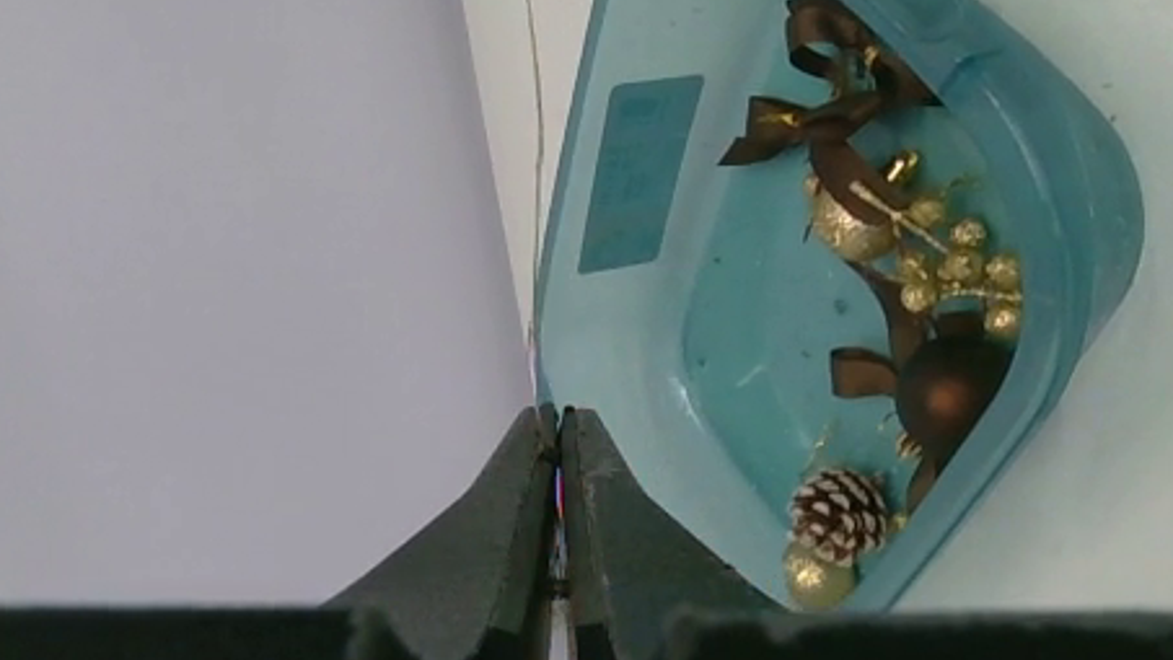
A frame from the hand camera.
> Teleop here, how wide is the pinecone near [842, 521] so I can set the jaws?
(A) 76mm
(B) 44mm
B
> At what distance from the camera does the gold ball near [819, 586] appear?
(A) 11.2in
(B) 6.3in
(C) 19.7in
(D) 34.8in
C
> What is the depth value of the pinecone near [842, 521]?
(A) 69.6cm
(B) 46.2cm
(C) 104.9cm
B
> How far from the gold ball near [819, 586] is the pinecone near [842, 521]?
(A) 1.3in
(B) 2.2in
B
